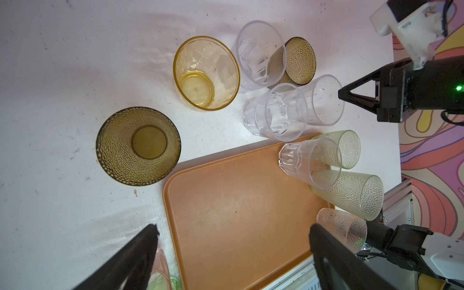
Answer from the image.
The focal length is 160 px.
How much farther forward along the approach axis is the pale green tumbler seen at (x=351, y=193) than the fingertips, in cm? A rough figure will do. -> Roughly 16 cm.
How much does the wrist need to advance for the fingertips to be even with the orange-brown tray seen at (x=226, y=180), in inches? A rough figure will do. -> Around 7 in forward.
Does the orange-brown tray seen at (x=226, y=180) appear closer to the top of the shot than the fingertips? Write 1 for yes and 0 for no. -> 1.
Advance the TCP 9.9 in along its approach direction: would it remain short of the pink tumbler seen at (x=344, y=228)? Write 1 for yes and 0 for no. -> 0
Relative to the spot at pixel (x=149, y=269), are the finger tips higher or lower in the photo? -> In the photo, the finger tips appear higher than the spot at pixel (x=149, y=269).
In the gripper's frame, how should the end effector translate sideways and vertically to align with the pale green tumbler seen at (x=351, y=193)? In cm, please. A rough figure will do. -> Aligning the claw with the pale green tumbler seen at (x=351, y=193) in gripper coordinates takes 22 cm to the right and 13 cm down.
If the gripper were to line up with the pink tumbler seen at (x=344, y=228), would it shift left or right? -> Right, that's it.
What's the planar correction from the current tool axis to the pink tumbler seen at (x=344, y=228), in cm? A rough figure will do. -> To line the gripper up with the pink tumbler seen at (x=344, y=228) in its own frame, it should move 23 cm to the right and 21 cm down.
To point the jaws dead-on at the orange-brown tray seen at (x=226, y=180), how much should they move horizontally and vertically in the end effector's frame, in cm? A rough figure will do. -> The sideways and vertical offset from the gripper's axis to the orange-brown tray seen at (x=226, y=180) is 1 cm to the left and 11 cm down.
